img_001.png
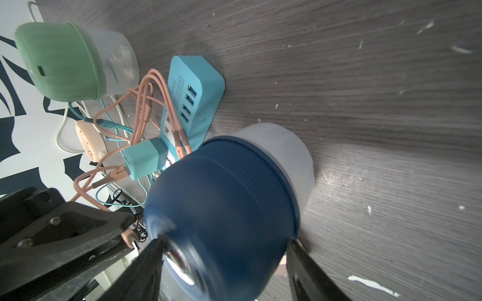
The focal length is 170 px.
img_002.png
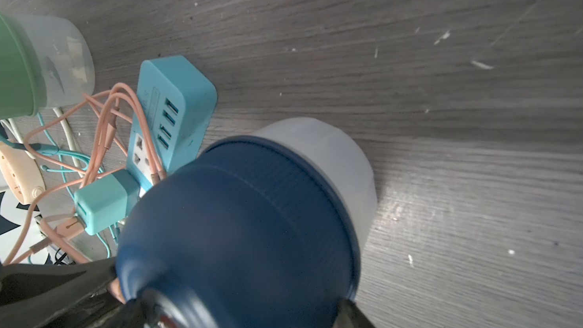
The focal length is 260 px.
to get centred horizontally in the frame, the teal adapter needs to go right.
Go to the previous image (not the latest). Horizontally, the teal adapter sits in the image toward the left.
